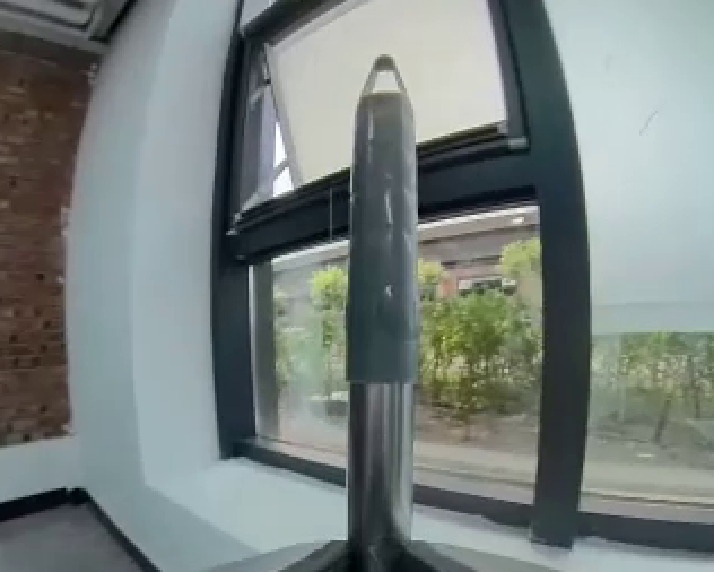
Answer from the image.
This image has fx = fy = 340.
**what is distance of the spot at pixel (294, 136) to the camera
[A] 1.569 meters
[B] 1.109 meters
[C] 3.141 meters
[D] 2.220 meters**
[B] 1.109 meters

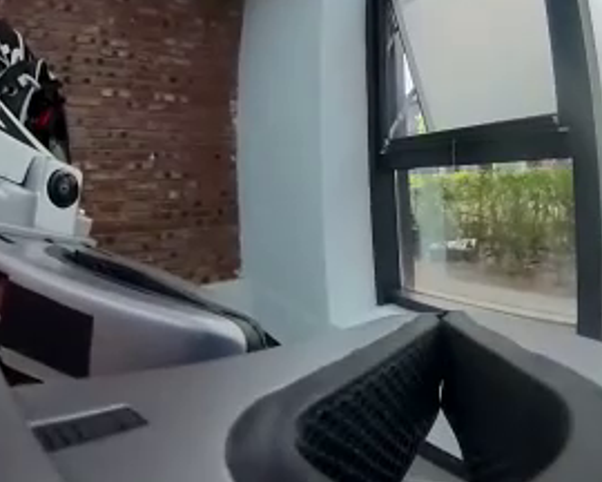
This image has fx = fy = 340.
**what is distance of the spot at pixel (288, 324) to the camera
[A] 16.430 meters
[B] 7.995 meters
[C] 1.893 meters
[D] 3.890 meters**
[C] 1.893 meters

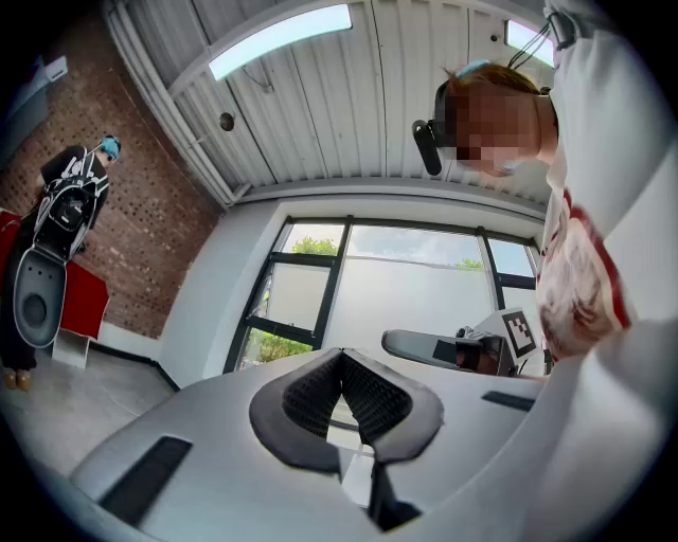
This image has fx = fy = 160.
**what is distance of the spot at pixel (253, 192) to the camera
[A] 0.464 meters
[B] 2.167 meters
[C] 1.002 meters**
[B] 2.167 meters

